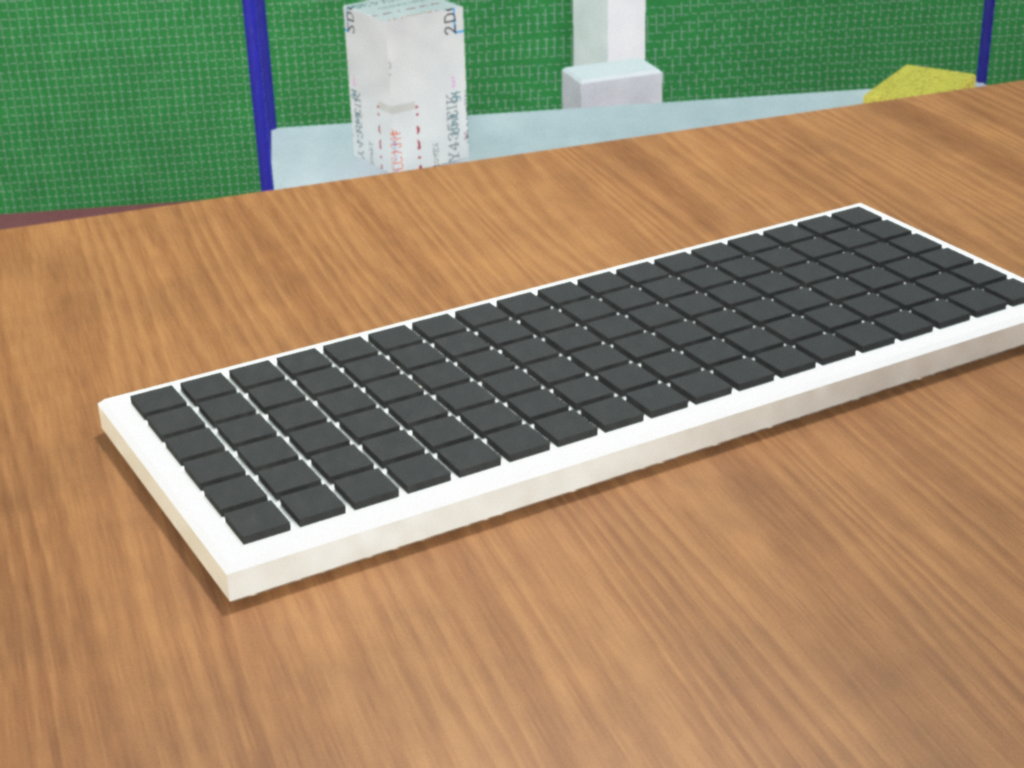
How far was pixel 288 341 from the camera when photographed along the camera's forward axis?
0.674m

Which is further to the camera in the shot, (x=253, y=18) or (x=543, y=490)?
(x=253, y=18)

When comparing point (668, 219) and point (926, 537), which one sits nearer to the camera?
point (926, 537)

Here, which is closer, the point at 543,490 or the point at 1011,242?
the point at 543,490

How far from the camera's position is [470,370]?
2.002 ft

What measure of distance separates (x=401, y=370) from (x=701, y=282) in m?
0.136

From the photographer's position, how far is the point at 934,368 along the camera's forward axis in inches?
24.78

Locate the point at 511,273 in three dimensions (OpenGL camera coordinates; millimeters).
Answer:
(0, 49, -730)

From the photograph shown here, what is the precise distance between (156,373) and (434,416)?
13.5 cm

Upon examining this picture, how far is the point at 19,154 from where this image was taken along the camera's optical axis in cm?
272.3

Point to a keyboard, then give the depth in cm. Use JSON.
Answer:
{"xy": [549, 390], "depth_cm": 60.0}

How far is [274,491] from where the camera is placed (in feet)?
1.761

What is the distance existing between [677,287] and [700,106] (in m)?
0.865

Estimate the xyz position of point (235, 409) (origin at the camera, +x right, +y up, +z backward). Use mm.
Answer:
(-98, -9, -587)

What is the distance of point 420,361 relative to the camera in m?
0.617

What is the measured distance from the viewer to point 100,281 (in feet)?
2.407

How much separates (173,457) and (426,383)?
0.313ft

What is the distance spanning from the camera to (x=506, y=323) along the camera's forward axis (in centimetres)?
64.5
